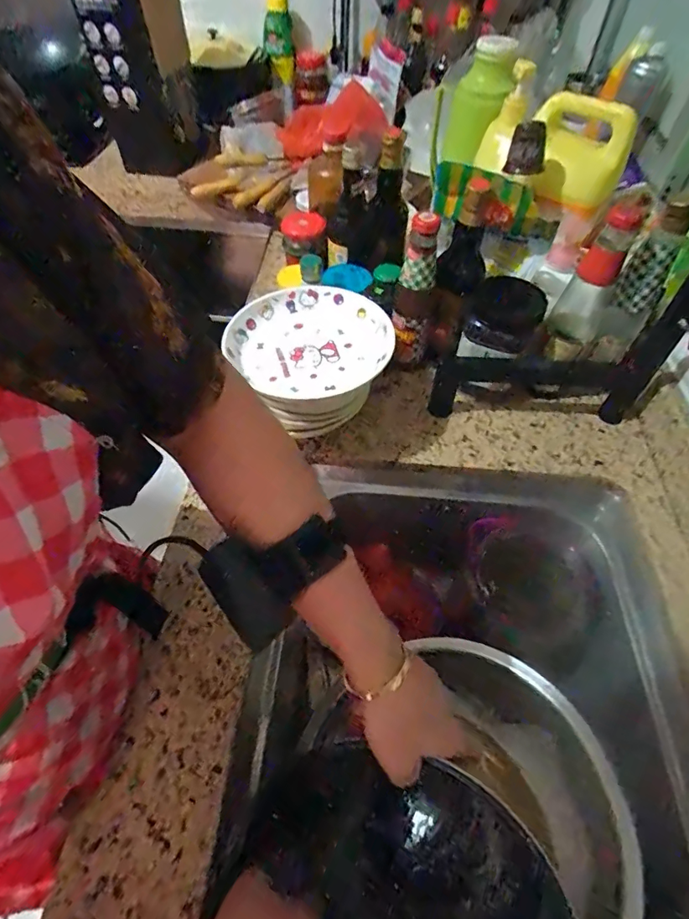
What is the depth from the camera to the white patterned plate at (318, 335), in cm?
57.8
